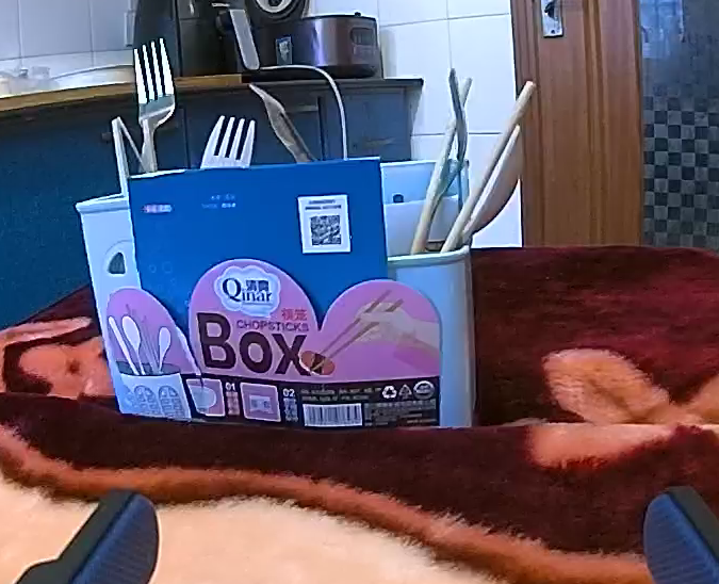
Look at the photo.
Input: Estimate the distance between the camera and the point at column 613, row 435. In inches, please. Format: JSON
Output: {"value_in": 9.8}
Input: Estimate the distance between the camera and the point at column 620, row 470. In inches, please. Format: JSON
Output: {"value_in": 8.9}
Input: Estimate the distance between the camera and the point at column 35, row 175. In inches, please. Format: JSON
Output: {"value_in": 30.9}
